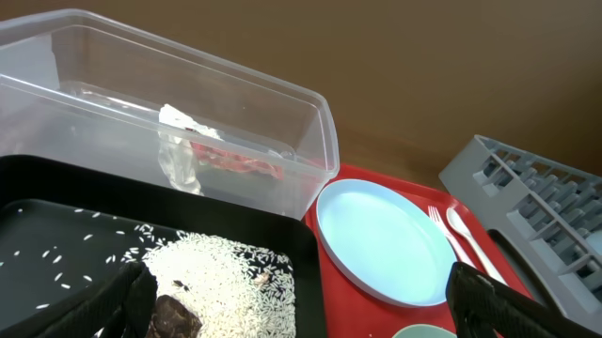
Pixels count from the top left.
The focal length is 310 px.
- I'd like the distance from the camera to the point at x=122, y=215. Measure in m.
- 0.276 meters.
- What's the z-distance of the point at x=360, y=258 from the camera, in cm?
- 34.2 centimeters from the camera.
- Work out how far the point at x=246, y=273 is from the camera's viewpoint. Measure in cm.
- Estimated at 27.6 centimeters.
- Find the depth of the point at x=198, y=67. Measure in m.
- That's 0.384 meters.
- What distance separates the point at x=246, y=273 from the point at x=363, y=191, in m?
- About 0.221 meters, straight-line.
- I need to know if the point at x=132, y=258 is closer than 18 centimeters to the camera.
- nope
